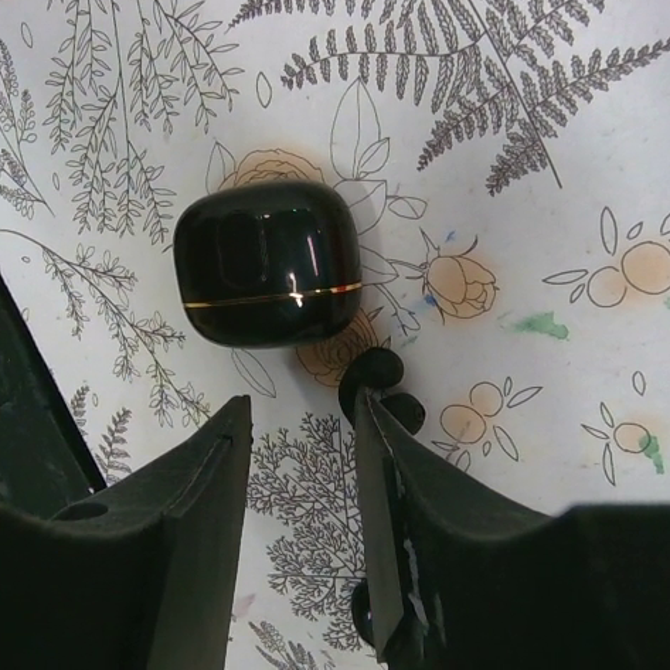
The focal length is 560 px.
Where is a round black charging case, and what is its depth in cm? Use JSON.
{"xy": [268, 262], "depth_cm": 14.2}
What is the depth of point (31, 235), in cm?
20.2
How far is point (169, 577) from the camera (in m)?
0.063
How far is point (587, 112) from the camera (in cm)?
12.8
